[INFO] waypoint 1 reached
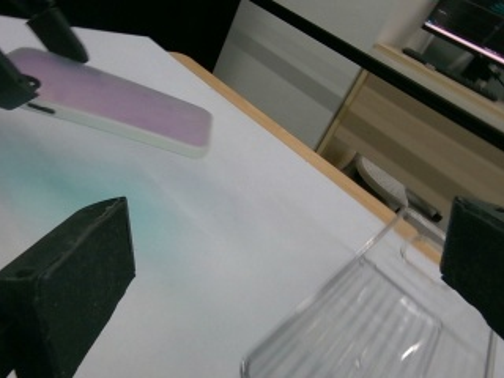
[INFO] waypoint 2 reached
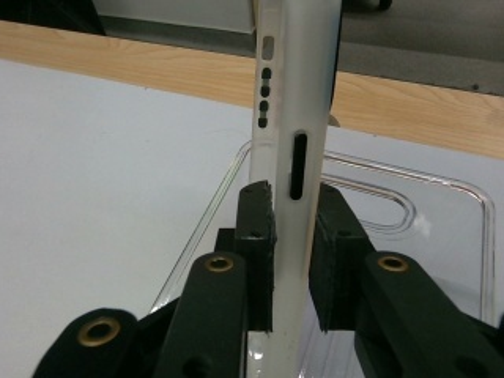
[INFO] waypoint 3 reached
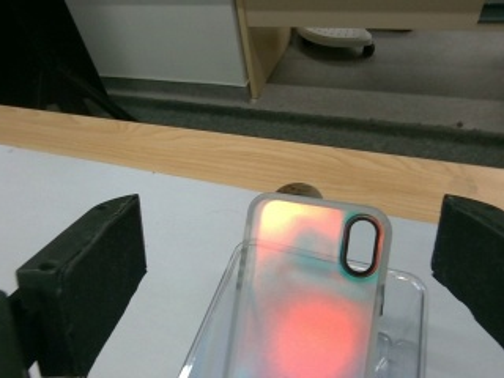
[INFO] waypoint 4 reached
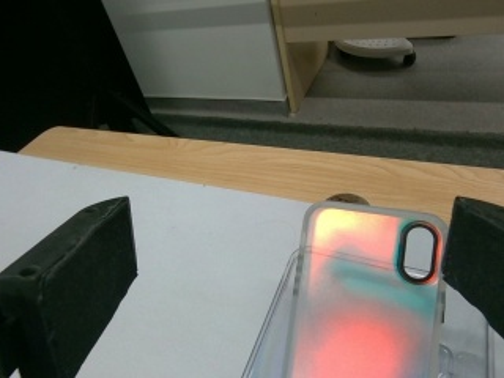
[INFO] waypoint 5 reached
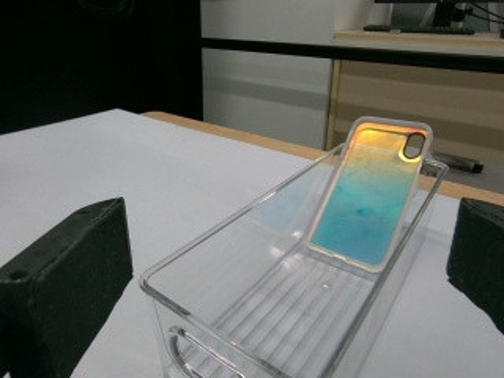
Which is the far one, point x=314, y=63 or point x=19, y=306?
point x=314, y=63
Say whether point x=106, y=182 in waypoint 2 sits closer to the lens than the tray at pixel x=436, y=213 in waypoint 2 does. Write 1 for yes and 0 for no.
0
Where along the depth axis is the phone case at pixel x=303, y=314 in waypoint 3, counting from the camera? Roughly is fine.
around 17 cm
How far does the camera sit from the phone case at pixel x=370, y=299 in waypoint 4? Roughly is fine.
around 17 cm
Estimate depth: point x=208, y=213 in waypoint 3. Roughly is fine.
around 31 cm
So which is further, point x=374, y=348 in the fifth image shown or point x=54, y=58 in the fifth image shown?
point x=54, y=58 in the fifth image shown
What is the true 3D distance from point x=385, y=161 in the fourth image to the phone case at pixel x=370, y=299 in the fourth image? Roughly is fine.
around 23 cm
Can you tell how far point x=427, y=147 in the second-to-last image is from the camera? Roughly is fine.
around 121 cm
